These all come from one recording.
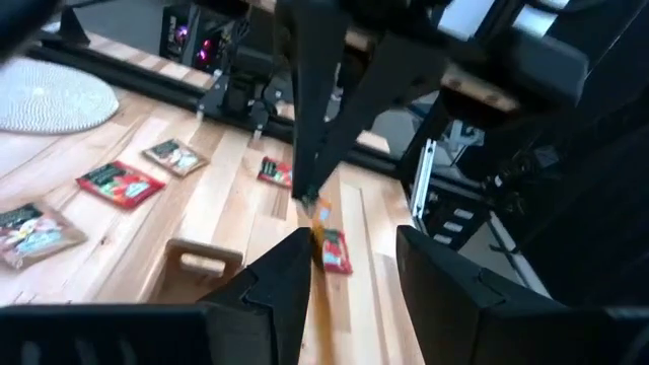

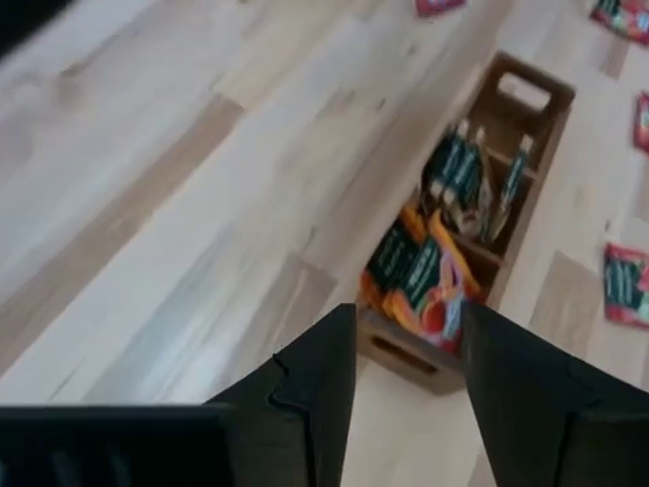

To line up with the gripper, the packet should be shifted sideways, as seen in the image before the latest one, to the right.
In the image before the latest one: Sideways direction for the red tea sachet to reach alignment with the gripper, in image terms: right.
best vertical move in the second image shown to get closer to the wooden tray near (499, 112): up
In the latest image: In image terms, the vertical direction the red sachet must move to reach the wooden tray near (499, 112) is up.
